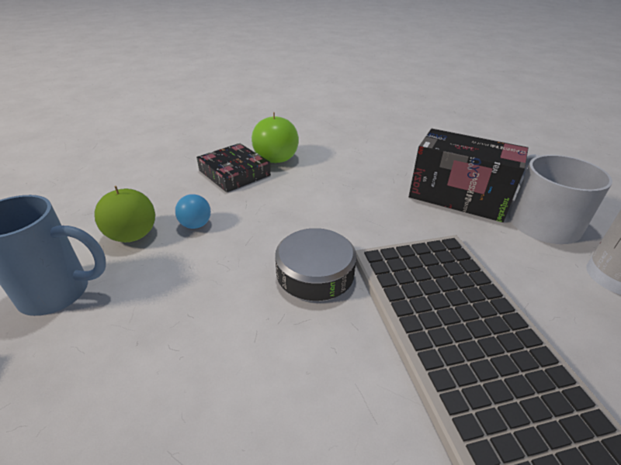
The nearer to the camera, of the mug seen at (x=557, y=203) and pixel (x=49, y=204), is pixel (x=49, y=204).
The ball seen at (x=192, y=211) is at a depth of 456 mm.
A straight line from the keyboard seen at (x=483, y=362) to the ball seen at (x=192, y=211) would be 342 mm long.
The keyboard seen at (x=483, y=362) appears at a camera distance of 318 mm.
The nearer to the camera, of the can seen at (x=315, y=264) and pixel (x=257, y=47), is the can seen at (x=315, y=264).
